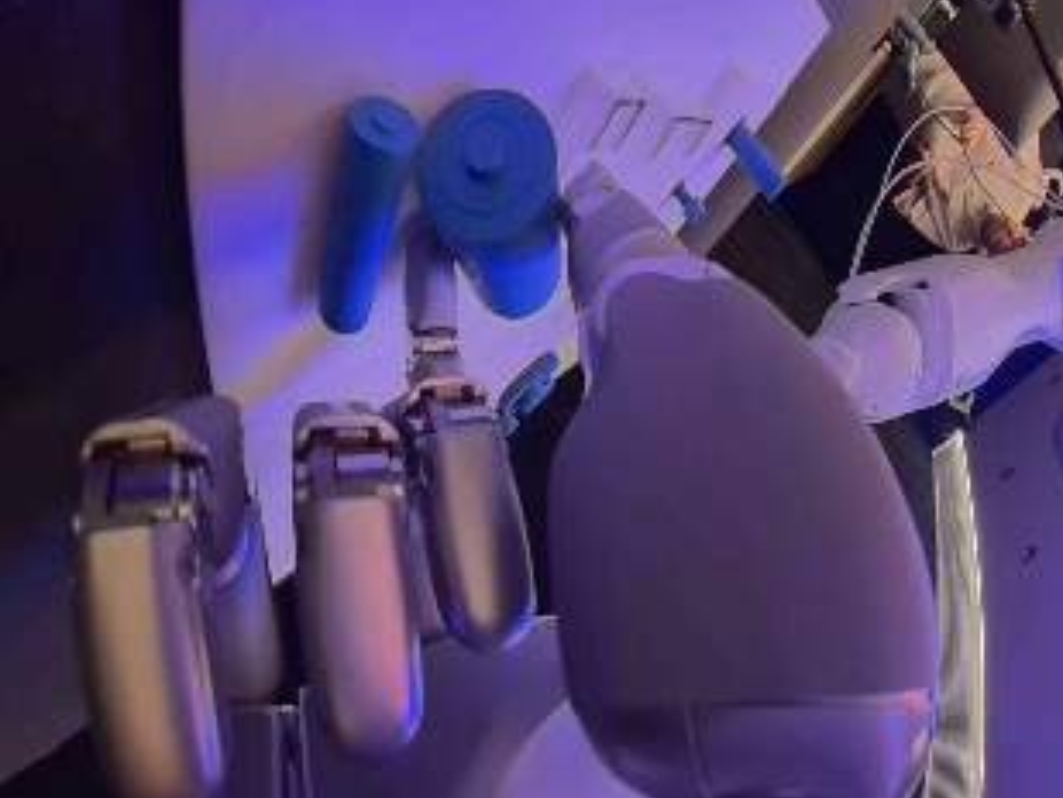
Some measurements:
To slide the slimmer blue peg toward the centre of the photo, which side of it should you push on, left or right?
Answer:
left
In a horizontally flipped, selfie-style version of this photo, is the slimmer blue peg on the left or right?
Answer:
right
